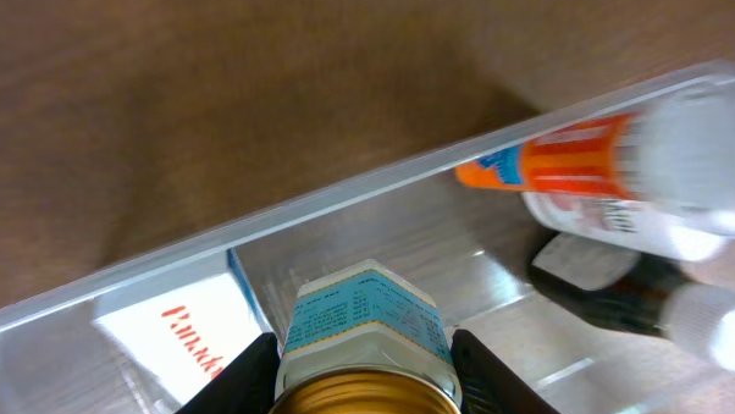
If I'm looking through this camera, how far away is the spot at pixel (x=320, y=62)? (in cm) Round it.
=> I'd estimate 22 centimetres.
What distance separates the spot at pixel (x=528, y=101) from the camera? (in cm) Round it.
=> Estimated at 24 centimetres.
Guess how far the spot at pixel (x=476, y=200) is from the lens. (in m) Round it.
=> 0.25 metres from the camera.
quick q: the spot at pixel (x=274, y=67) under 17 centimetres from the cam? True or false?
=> False.
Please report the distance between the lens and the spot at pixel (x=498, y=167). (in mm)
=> It's 184 millimetres away.
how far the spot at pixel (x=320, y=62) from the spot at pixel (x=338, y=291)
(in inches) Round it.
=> 6 inches or so.
